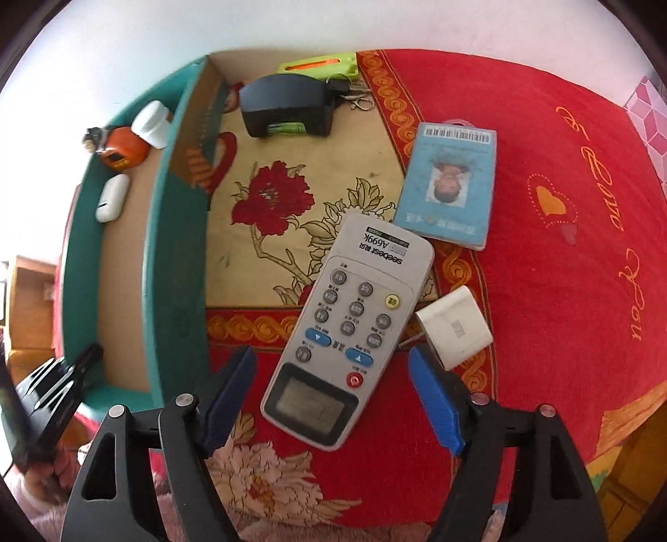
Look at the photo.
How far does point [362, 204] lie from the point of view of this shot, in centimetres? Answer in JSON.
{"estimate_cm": 16.4}

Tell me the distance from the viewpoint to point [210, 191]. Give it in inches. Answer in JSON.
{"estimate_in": 7.5}

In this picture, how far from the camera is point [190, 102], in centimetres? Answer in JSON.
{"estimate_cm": 14.5}

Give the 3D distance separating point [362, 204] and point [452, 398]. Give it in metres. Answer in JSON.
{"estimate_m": 0.129}

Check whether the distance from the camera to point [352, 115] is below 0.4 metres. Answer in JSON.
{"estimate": true}

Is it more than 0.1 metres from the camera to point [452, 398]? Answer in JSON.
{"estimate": false}

